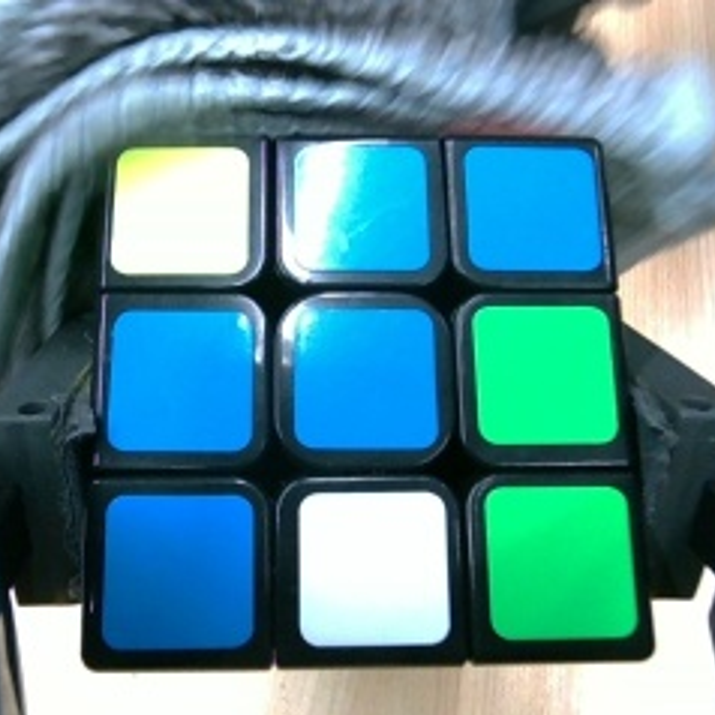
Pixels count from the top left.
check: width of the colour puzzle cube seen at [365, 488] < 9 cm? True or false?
true
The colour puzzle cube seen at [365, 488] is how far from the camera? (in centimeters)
about 7.7 cm
